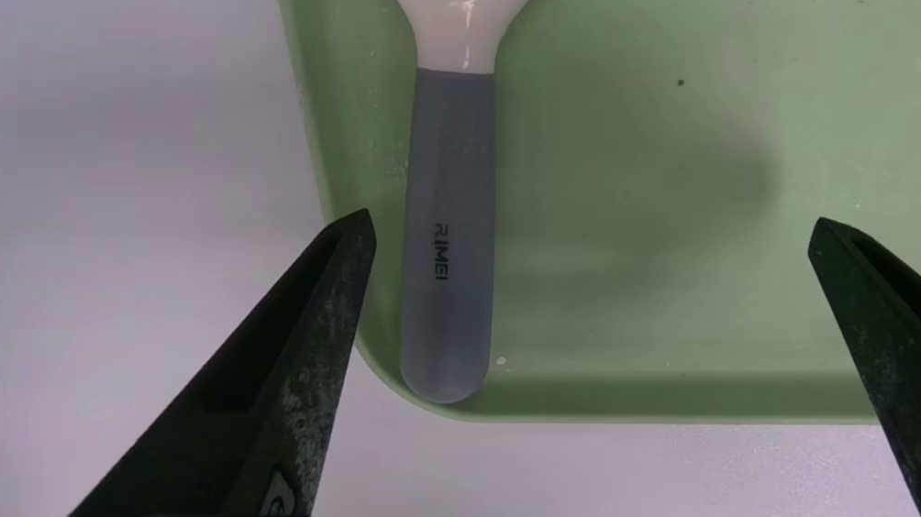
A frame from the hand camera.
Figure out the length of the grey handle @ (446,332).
Approx. 82 millimetres.
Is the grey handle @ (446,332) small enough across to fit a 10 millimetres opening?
No.
